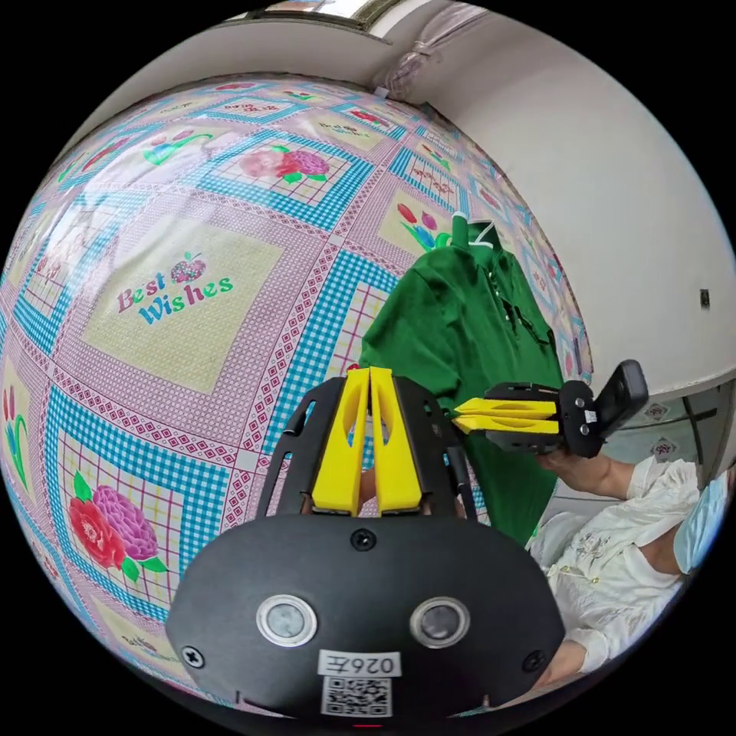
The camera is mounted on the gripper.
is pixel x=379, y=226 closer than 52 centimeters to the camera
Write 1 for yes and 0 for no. 1
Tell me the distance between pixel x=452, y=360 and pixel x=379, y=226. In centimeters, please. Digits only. 25.9
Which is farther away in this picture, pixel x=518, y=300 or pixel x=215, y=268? pixel x=518, y=300
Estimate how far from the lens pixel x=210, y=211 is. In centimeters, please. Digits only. 19.4
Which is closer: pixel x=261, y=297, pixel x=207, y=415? pixel x=207, y=415
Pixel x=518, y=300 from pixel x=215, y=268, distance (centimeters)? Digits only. 66.4
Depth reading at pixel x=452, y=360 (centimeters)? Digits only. 32.2
